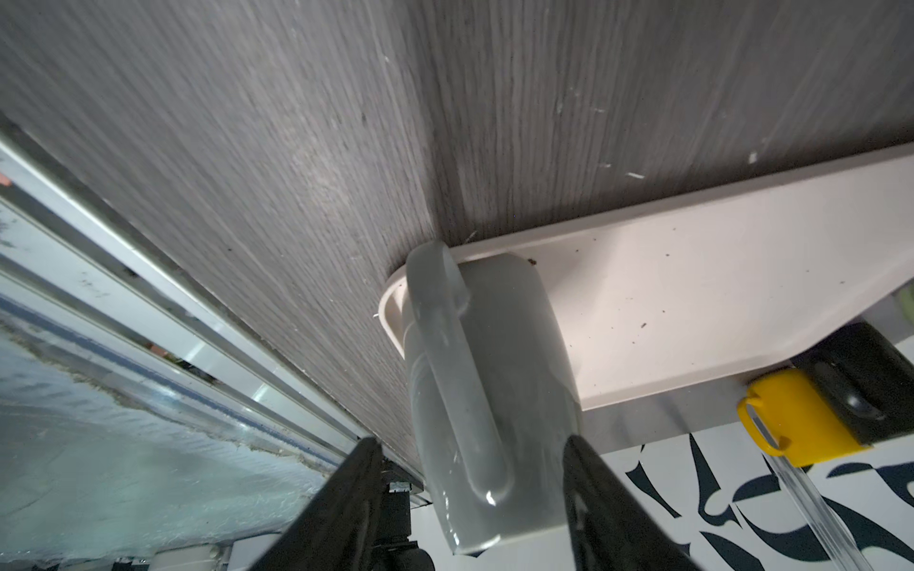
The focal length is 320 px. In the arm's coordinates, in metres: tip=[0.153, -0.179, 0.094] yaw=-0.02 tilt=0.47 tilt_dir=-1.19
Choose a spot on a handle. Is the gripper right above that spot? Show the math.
Handle: pixel (439, 294)
Going straight down, the gripper lands at: (457, 404)
Gap right in the picture ≈ 0.000 m
Gap up in the picture ≈ 0.018 m
Picture right, in the arm's axes = (cos(yaw), sin(yaw)) = (cos(-0.02), sin(-0.02)) = (1.000, -0.020)
Picture up, in the arm's axes = (-sin(yaw), cos(yaw)) = (0.020, 1.000)
Move = gap right × picture right + gap up × picture up = 0.000 × (1.000, -0.020) + 0.018 × (0.020, 1.000) = (0.000, 0.018) m
Target = tip + move = (0.153, -0.179) + (0.000, 0.018) = (0.153, -0.161) m
Distance to move = √(0.000² + 0.018²) = 0.018 m
Lined up (within 0.02 m)? 0.018 < 0.02, so yes
